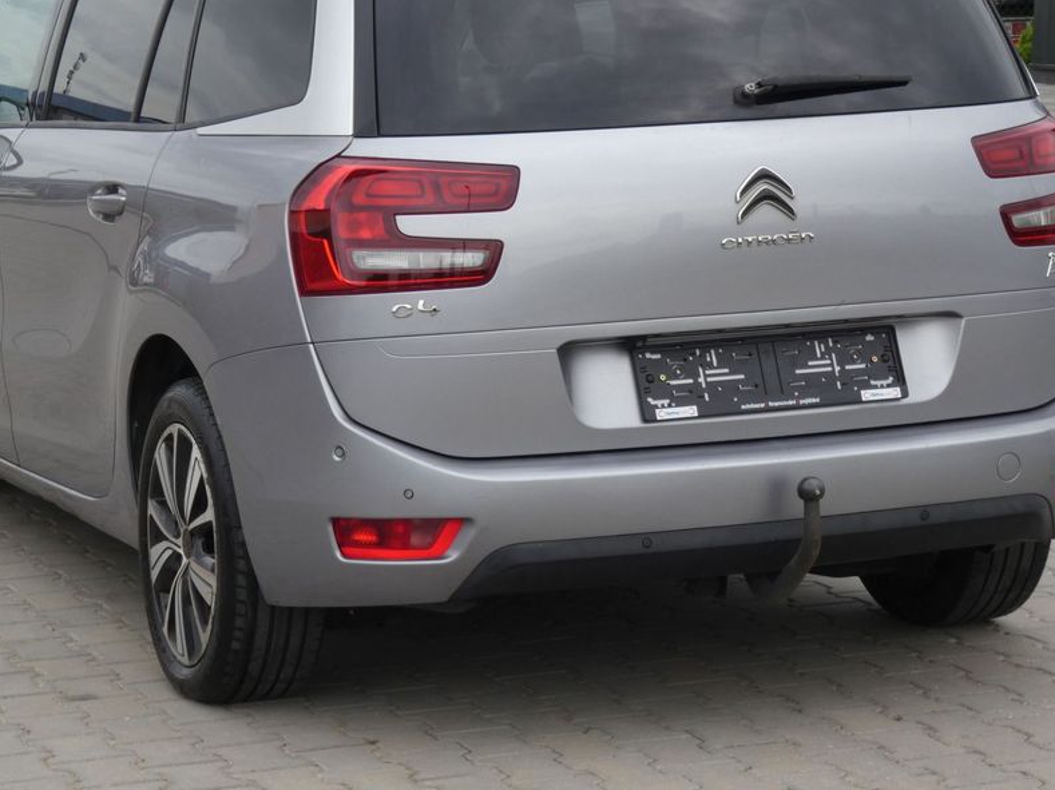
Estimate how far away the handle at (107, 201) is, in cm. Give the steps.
Endpoints: (87, 202), (127, 202)
Actual size ≈ 8.1 cm
Apparent size = 127 - 87 = 40 px
Focal length ≈ 3360 px
Depth = focal length × actual size / apparent size = 3360 × 8.1 / 40 = 680.4 cm
